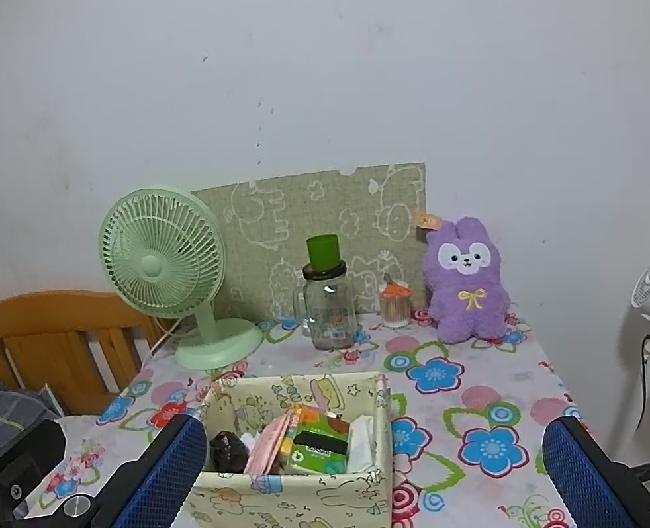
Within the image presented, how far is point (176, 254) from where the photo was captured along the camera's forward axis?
57.1 centimetres

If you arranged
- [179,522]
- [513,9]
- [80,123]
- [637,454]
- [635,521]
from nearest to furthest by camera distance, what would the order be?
[635,521] → [179,522] → [513,9] → [80,123] → [637,454]

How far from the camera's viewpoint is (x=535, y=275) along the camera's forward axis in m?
0.728

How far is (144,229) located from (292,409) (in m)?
0.344

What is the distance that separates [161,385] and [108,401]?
0.473 m

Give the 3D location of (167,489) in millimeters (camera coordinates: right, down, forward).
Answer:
(-40, 53, 83)

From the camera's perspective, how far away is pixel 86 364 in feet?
3.023

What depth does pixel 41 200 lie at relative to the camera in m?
0.826

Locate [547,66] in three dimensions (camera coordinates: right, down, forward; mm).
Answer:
(392, -376, 605)

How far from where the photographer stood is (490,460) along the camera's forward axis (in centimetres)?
37.8

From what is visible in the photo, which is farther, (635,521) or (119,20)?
(119,20)

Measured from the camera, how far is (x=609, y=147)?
0.627 m

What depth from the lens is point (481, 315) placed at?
613 mm

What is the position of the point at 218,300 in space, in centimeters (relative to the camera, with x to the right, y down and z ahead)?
(-22.5, 7.3, 84.1)

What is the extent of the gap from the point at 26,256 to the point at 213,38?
729mm

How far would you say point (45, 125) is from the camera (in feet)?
2.511

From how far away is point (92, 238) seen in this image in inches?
32.87

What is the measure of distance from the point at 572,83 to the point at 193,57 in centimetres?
71.4

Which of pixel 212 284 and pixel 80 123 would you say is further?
pixel 80 123

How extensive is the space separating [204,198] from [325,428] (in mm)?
553

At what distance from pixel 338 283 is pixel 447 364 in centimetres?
21.3

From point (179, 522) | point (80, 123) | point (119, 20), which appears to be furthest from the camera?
point (80, 123)

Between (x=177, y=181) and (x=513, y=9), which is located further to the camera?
(x=177, y=181)
